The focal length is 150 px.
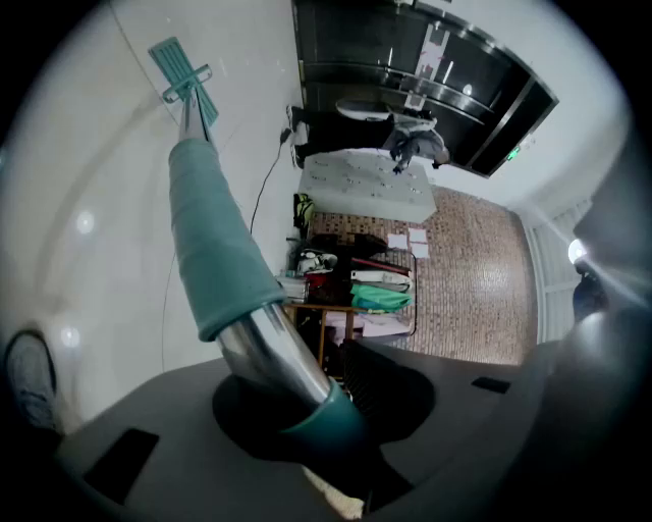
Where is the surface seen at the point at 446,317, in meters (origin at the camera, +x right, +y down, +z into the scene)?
(1.833, 0.871, 1.920)

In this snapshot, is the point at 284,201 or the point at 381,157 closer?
the point at 284,201

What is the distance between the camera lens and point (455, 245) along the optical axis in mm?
2258

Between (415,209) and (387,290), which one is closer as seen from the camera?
(387,290)

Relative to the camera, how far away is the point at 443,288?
204.4 cm

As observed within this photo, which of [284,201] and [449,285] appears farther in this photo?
[449,285]

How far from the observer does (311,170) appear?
202.5cm

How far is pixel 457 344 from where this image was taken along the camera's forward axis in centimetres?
180.1

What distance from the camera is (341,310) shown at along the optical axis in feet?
4.088

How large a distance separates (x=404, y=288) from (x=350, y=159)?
6.584 feet

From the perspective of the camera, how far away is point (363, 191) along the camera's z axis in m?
1.963

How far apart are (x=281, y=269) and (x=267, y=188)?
2.580 feet

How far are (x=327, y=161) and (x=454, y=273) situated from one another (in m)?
2.717

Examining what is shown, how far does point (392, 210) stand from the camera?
2122 mm

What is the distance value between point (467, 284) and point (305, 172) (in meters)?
3.169

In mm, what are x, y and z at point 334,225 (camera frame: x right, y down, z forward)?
(122, -524, 2272)

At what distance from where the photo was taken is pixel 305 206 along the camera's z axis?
73.28 inches
